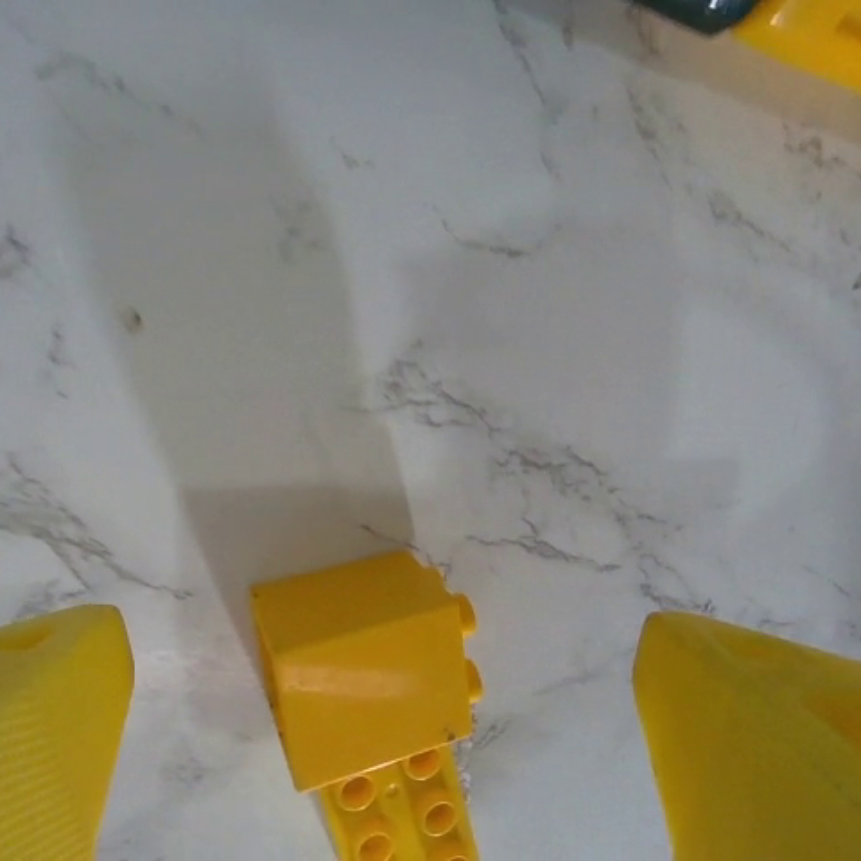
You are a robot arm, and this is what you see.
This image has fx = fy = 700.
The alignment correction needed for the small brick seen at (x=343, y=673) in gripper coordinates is 0.8cm to the left and 3.5cm down.
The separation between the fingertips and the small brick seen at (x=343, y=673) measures 4.4cm.
